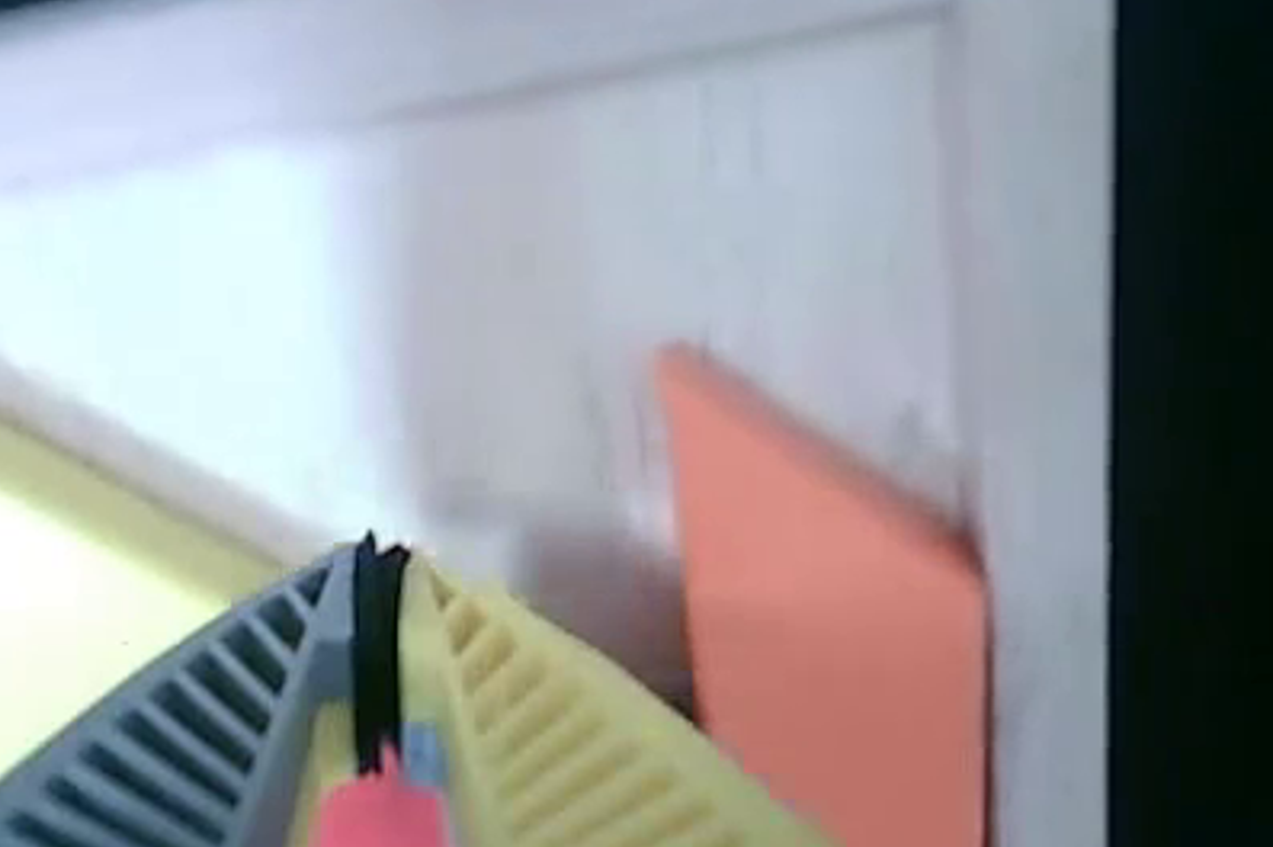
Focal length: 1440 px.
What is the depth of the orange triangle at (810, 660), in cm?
13.8
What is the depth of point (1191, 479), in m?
0.139
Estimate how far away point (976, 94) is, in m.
0.121
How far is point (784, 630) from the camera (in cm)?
14.1
